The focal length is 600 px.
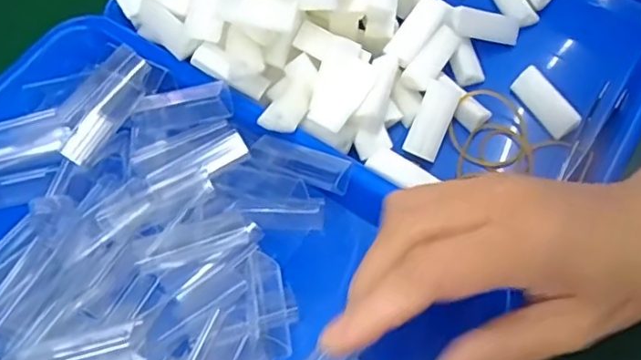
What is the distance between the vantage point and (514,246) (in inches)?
8.13

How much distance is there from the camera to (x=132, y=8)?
384 millimetres

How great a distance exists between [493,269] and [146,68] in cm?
24.9

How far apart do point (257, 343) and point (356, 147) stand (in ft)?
0.40

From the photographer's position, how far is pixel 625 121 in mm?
347

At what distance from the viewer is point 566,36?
1.251ft

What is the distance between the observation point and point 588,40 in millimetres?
379

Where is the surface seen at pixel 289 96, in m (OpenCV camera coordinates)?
(-0.017, -0.051, 0.360)

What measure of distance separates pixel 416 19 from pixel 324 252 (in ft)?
0.49

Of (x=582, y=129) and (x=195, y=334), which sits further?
(x=582, y=129)

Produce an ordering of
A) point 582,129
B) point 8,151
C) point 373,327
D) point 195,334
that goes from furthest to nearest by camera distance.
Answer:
point 8,151 → point 582,129 → point 195,334 → point 373,327

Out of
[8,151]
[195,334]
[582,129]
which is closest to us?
[195,334]

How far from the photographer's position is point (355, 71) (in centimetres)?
34.0

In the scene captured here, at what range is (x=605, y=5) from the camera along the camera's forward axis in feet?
1.27

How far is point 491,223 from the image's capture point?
0.701ft

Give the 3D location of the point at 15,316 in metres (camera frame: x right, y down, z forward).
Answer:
(-0.149, 0.067, 0.322)

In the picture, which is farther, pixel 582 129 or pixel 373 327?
pixel 582 129

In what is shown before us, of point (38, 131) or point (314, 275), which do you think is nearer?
point (314, 275)

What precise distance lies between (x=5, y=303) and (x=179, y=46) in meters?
0.17

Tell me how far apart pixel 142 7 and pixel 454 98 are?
20.2cm

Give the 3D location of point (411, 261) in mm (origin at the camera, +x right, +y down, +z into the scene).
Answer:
(34, 29, 215)

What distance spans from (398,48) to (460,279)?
0.18 metres

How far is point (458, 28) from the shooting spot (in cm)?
36.6
